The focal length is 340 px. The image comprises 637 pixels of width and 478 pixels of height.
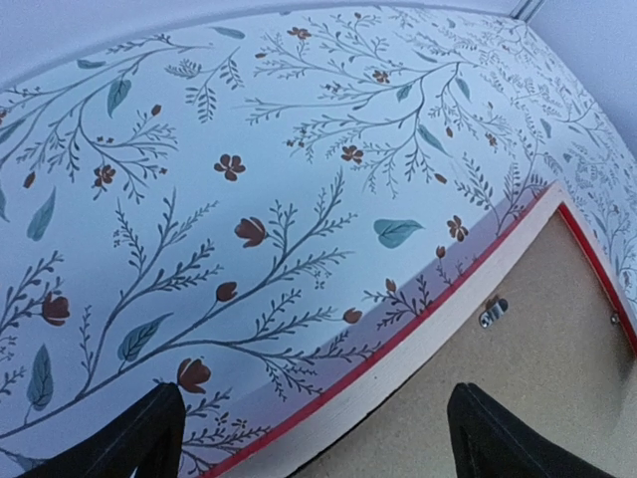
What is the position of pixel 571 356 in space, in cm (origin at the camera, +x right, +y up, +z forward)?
(17.8, -8.4, 17.9)

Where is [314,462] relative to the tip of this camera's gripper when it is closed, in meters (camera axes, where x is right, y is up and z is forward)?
(-0.001, -0.050, 0.035)

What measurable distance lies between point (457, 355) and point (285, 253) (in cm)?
10.7

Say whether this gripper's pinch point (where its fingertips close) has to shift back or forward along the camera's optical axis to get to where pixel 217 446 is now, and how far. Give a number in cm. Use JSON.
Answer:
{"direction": "forward", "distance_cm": 2.9}

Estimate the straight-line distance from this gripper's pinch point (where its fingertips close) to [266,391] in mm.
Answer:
53

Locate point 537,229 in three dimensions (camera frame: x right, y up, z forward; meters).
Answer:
(0.153, 0.003, 0.200)

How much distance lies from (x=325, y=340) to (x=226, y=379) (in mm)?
50

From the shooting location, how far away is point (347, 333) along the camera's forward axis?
159mm

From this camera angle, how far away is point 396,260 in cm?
18.1

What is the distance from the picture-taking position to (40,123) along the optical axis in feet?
0.511

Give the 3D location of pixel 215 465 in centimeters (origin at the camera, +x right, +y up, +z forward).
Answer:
(-4.3, -10.0, 11.9)

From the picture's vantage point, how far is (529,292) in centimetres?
18.7

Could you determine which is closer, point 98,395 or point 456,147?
point 98,395

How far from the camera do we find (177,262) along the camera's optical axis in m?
0.150

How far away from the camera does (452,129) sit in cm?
24.0

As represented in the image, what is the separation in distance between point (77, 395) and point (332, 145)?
192mm

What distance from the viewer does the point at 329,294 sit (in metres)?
0.164

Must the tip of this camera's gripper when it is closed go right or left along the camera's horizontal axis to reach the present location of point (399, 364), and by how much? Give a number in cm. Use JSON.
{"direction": "right", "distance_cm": 3.7}

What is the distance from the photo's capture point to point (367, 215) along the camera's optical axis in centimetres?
18.8

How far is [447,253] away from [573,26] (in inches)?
23.66

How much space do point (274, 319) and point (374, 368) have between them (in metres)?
0.051

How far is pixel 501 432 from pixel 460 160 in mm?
204

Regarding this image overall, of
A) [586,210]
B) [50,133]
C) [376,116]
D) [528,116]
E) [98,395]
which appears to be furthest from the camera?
[528,116]

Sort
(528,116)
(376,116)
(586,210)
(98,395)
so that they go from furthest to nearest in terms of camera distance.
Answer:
1. (528,116)
2. (586,210)
3. (376,116)
4. (98,395)

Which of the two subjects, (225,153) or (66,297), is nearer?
(66,297)

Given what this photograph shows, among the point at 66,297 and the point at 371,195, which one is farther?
the point at 371,195

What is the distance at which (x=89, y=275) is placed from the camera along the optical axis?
136mm
